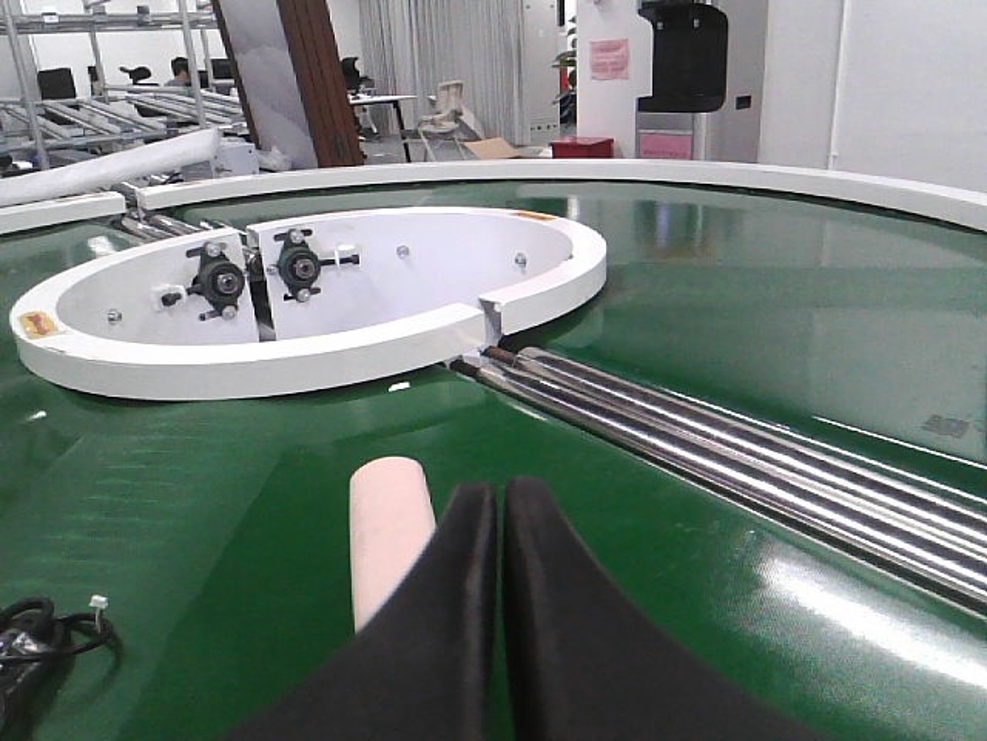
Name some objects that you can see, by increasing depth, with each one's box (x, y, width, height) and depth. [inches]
white paper roll: [350, 457, 85, 173]; 13.7 in
black cable: [0, 597, 117, 70]; 14.1 in
silver metal rod: [477, 364, 510, 246]; 15.3 in
black metal valve: [187, 242, 60, 79]; 40.3 in
black metal valve: [275, 228, 84, 75]; 43.5 in
white paper roll: [0, 130, 221, 77]; 73.7 in

